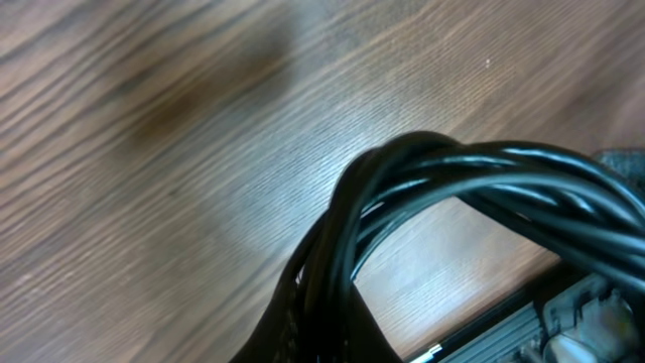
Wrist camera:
(1) From this vantage point, how far off is pixel (76, 109) in inches? Return JSON.
Solution: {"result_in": 6}
(2) Relative to the camera, is pixel (534, 218) farther off than pixel (376, 250)? Return JSON.
Solution: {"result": false}
(3) Distance of pixel (402, 195) relative to pixel (376, 250) in inches? Return JSON.
Solution: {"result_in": 7}
(4) Pixel (577, 97): less than 5.7 inches from camera? Return JSON.
Solution: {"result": false}
(5) Give me the depth of pixel (41, 337). I need it in inches. Return JSON.
Solution: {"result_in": 8}
